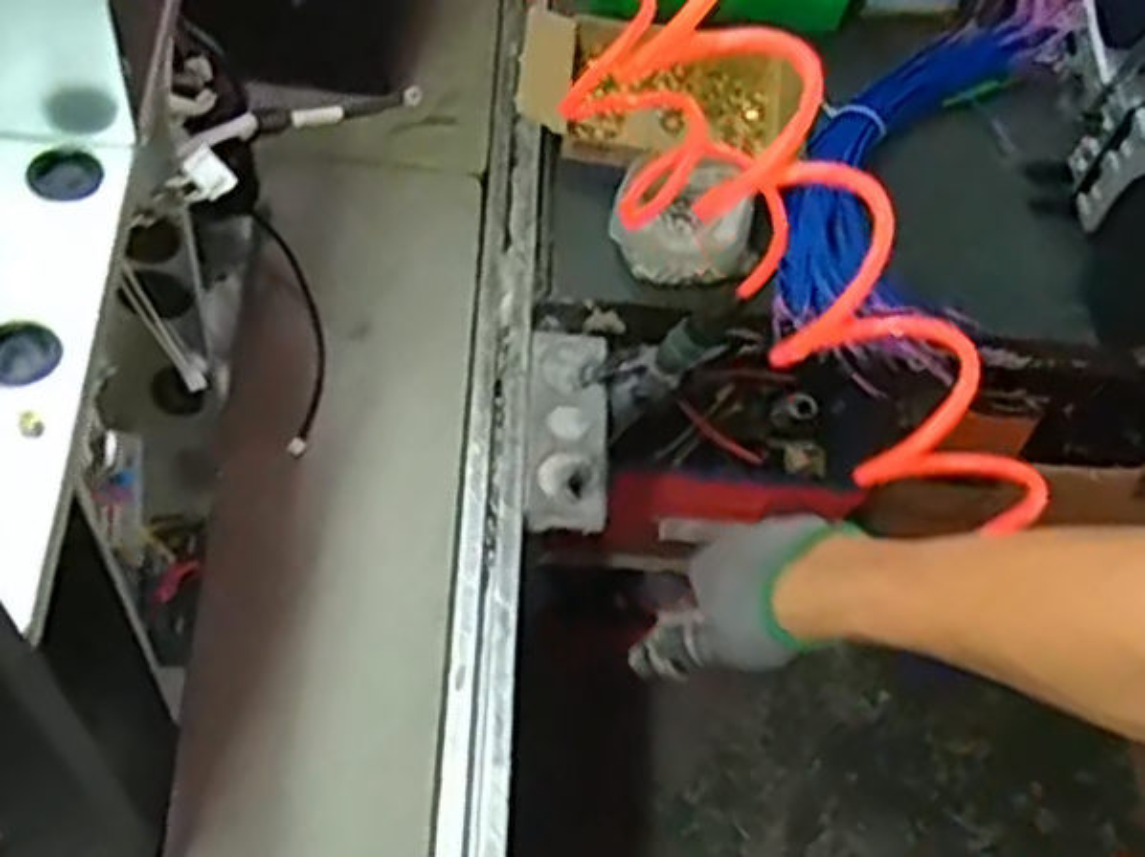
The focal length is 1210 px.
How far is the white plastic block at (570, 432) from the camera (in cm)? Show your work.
Opposite edges: (566, 333), (566, 530)
True size ≈ 13.8 cm
Apparent size = 530 − 333 = 197 px
Depth = focal length × true size / apparent size = 1210 × 13.8 / 197 = 84.8 cm
